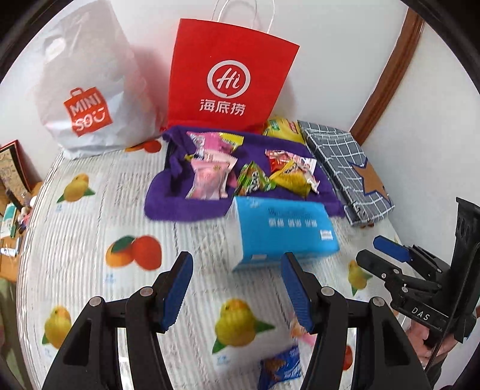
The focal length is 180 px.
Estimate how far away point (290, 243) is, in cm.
21.9
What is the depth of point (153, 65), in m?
0.294
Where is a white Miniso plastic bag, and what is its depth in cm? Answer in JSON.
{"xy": [94, 104], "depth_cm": 20.9}
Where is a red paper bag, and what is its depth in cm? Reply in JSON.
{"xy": [229, 73], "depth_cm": 28.2}
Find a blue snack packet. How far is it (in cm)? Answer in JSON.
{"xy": [289, 362], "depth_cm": 15.8}
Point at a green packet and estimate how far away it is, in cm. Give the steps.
Location: (252, 179)
Edges: (249, 162), (255, 191)
Size in pixels = √((255 - 249)² + (191 - 162)²) = 30 px
Actual size ≈ 5.0 cm
Depth = focal length · actual size / size in pixels = 180 · 5.0 / 30 = 30.0 cm
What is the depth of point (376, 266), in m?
0.134
